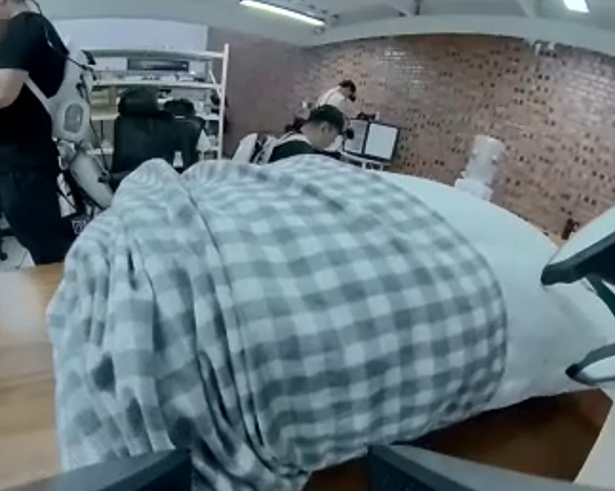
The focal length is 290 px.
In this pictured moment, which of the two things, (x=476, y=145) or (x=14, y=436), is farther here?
(x=476, y=145)

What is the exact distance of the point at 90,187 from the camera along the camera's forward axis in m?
1.080

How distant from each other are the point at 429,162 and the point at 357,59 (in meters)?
1.842

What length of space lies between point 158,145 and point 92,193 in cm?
41.8

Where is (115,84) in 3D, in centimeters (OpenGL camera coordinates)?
(-199.8, 186.6, -269.7)

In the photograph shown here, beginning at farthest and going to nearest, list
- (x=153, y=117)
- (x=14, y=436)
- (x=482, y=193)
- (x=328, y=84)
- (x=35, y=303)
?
(x=328, y=84)
(x=482, y=193)
(x=153, y=117)
(x=35, y=303)
(x=14, y=436)

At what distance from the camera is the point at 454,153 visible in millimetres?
3025

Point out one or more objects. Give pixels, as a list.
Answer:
- pillowcase [292,313]

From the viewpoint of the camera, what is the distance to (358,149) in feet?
11.708

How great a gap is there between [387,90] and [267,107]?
268.9 cm

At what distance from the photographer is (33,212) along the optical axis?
0.851 metres

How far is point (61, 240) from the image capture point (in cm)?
101.2

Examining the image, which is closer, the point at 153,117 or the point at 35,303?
the point at 35,303

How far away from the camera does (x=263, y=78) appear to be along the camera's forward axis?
217.95 inches

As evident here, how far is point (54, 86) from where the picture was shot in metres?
0.821

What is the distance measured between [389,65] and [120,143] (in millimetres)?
3367

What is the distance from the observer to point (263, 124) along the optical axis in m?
5.640

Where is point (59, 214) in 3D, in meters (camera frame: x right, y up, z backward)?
(-1.017, 0.184, -0.988)
